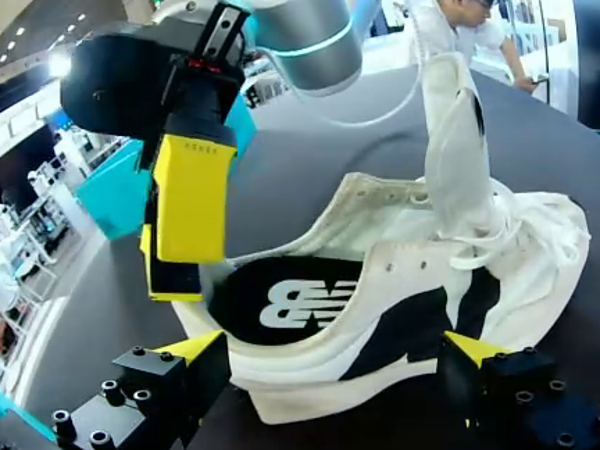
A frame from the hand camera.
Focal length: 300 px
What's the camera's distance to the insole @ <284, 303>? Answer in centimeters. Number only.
16.3
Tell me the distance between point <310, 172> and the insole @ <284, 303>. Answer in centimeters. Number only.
30.6
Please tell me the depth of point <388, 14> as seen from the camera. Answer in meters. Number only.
2.822
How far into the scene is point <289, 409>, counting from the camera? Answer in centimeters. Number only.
16.4
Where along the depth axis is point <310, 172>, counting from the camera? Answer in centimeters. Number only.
44.2
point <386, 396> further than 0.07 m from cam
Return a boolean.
true
